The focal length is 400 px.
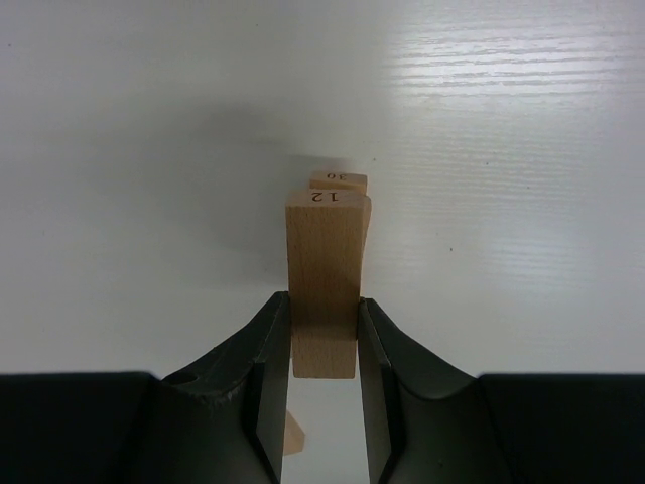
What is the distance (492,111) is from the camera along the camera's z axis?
0.633ft

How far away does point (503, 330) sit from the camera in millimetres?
248

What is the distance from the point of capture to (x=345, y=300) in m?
0.140

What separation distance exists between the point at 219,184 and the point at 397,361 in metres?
0.167

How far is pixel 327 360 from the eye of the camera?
0.153 m

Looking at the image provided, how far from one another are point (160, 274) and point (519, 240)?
21.5 centimetres

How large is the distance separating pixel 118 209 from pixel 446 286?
7.85 inches

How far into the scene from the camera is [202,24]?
186 millimetres

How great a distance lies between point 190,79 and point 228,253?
9.7cm

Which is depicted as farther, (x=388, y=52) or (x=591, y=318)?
(x=591, y=318)

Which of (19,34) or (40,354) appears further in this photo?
(40,354)

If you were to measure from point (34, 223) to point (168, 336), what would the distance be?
107 millimetres

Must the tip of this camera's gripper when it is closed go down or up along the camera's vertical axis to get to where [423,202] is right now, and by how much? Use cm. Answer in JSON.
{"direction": "up", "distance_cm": 4.6}

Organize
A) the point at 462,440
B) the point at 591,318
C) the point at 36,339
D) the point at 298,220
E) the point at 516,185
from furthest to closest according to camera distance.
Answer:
the point at 36,339, the point at 591,318, the point at 516,185, the point at 298,220, the point at 462,440

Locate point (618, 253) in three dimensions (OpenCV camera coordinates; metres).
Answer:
(0.162, 0.004, 0.220)

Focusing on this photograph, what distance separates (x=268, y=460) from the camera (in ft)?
0.273

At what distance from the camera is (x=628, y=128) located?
0.192 metres

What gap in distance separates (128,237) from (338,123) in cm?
14.3

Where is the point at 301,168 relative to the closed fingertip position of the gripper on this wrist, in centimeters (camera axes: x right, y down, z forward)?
(-1.2, -6.3, 6.3)

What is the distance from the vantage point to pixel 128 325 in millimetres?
268

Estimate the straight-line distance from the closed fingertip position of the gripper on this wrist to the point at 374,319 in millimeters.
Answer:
38

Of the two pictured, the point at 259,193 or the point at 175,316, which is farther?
the point at 175,316

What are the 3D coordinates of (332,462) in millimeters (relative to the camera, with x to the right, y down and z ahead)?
(2, 171, 314)

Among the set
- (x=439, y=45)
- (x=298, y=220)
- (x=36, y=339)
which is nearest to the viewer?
(x=298, y=220)

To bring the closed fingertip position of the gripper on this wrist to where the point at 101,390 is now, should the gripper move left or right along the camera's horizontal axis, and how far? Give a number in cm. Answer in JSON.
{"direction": "left", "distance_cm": 1.6}

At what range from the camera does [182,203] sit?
226mm

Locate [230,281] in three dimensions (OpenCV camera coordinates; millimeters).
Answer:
(-62, 22, 247)
